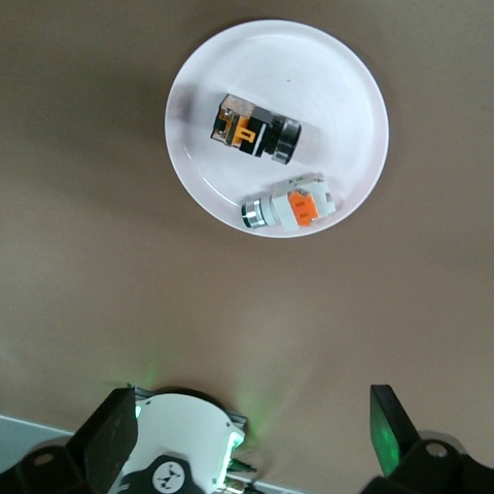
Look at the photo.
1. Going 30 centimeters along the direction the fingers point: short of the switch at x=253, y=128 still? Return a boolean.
false
